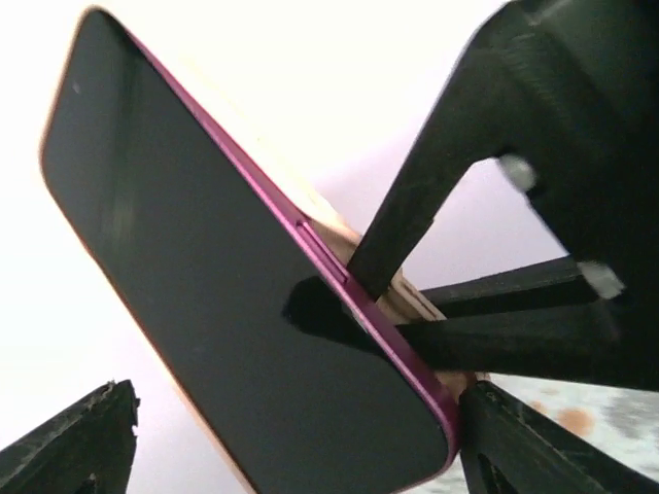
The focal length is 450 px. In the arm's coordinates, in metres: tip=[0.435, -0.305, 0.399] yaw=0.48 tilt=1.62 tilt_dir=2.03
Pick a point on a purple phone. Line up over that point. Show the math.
Purple phone: at (328, 417)
Spot straight below the gripper: (350, 487)
Error right in the image ~ 0.001 m
Error up in the image ~ 0.008 m
Image right, in the arm's axes = (cos(yaw), sin(yaw)) = (cos(0.48), sin(0.48)) = (0.887, 0.462)
Image up, in the arm's axes = (-sin(yaw), cos(yaw)) = (-0.462, 0.887)
Move = error right * image right + error up * image up = 0.001 * (0.887, 0.462) + 0.008 * (-0.462, 0.887) = (-0.003, 0.008) m
Goal = tip + move = (0.435, -0.305) + (-0.003, 0.008) = (0.432, -0.297) m
Distance to move = sqrt((-0.003)**2 + 0.008**2) = 0.009 m
Lined up to begin with (within 0.02 m)? 0.009 < 0.02, so yes
